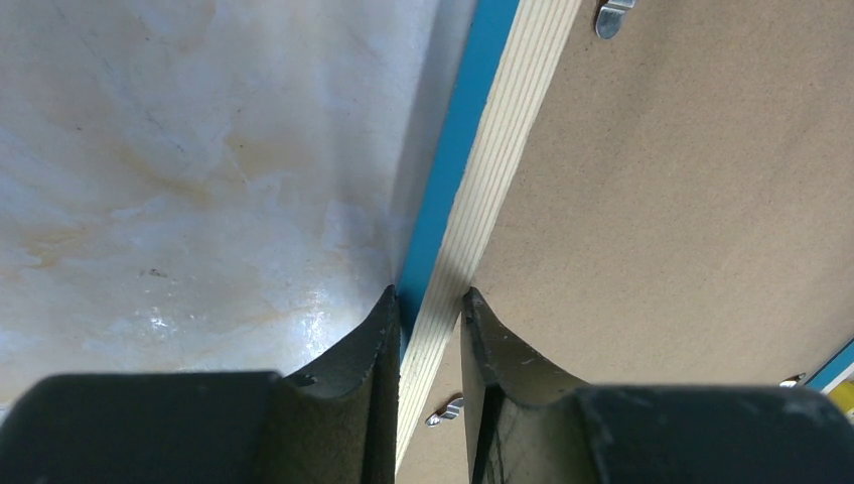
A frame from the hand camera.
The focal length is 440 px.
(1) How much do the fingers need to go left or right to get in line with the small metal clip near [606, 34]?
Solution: right: 4.6 cm
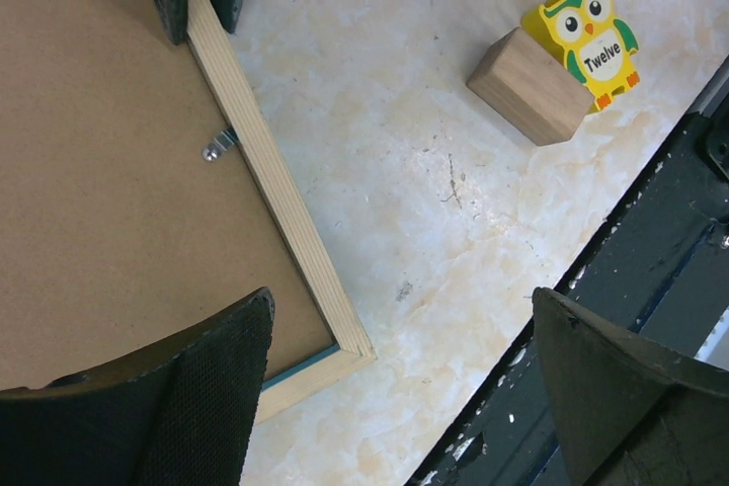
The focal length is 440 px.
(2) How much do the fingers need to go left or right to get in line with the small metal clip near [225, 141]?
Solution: left: 8.7 cm
